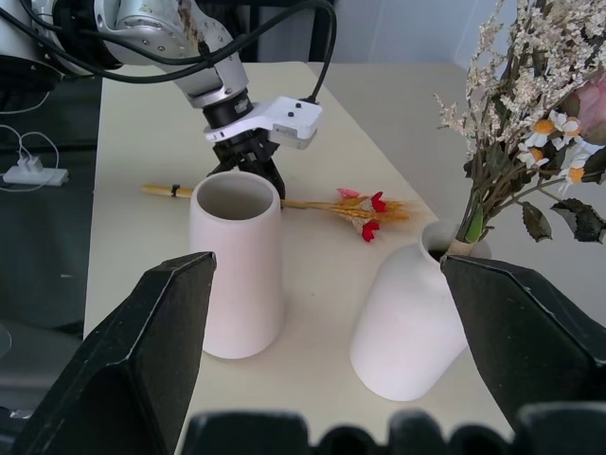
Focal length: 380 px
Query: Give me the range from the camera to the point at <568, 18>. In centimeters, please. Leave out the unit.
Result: 15.4
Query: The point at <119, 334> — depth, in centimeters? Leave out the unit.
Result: 6.1
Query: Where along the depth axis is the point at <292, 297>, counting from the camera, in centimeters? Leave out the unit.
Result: 35.6
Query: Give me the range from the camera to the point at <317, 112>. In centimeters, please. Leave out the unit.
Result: 36.5
